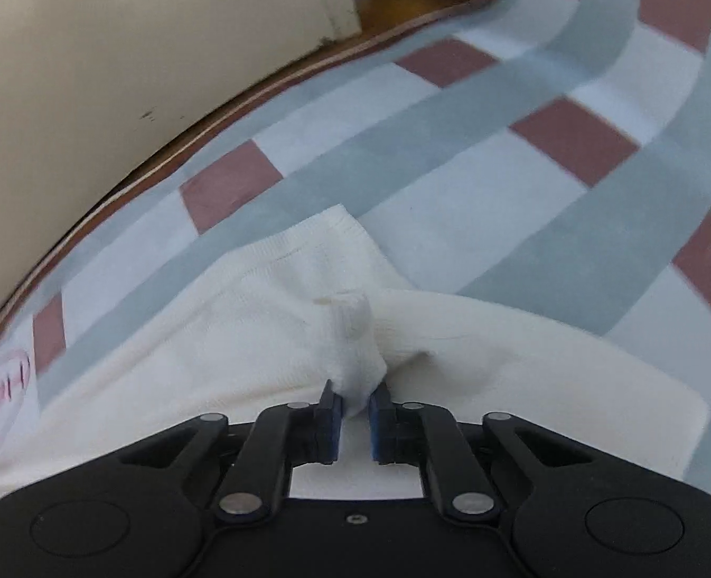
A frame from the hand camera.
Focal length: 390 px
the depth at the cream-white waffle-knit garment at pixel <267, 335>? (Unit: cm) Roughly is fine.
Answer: approximately 17 cm
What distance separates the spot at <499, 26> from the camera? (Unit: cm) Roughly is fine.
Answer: approximately 28 cm
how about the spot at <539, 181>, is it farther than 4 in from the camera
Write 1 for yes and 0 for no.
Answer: 1
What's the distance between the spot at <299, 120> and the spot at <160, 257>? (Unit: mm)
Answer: approximately 135 mm
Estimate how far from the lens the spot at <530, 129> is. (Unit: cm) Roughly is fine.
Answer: approximately 21 cm
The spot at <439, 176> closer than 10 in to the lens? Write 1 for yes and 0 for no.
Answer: 1
